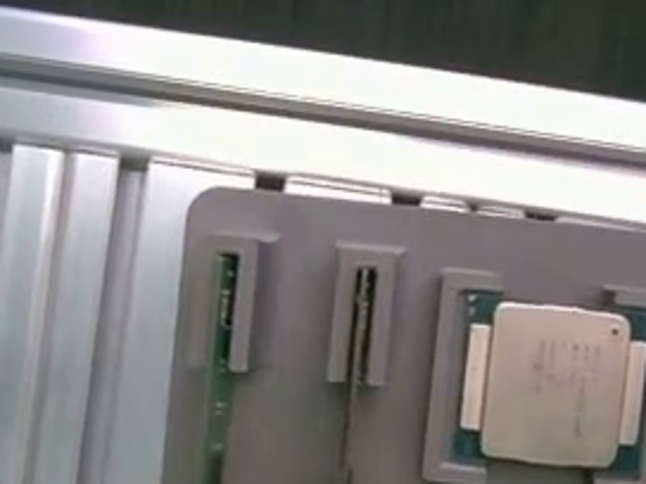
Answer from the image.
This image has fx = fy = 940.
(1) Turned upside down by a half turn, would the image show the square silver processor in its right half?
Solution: No
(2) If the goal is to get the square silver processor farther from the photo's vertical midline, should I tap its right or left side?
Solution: Left
